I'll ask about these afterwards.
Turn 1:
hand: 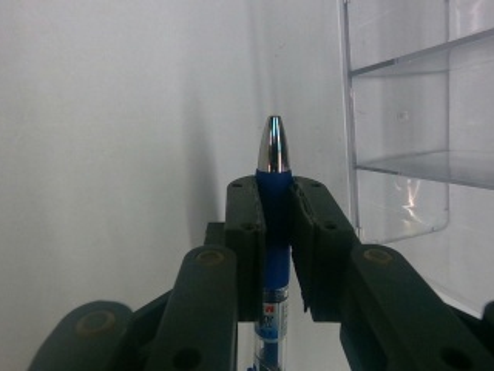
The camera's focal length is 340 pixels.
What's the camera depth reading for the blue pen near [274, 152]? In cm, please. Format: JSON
{"result_cm": 10}

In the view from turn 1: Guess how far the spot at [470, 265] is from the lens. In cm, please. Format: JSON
{"result_cm": 20}

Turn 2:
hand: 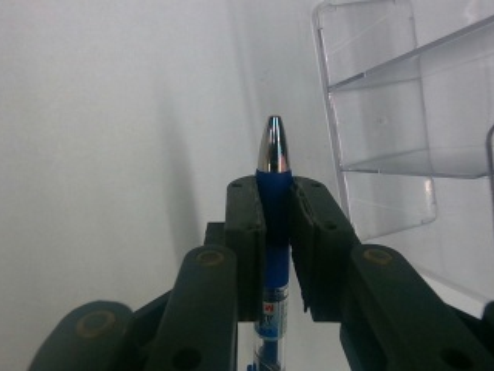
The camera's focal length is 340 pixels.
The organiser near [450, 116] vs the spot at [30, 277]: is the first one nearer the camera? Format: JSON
{"result": false}

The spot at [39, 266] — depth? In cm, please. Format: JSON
{"result_cm": 15}

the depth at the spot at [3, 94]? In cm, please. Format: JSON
{"result_cm": 14}

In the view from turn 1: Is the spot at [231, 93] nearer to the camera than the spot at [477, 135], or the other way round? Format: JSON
{"result": "spot at [231, 93]"}

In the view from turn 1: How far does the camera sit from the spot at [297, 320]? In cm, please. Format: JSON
{"result_cm": 16}

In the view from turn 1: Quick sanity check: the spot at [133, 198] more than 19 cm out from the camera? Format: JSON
{"result": false}

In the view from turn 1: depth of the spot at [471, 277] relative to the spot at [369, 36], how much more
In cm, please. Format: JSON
{"result_cm": 4}

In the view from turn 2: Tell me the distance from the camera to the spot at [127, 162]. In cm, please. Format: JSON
{"result_cm": 15}

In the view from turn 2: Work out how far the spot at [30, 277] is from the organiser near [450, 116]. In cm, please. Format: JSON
{"result_cm": 23}

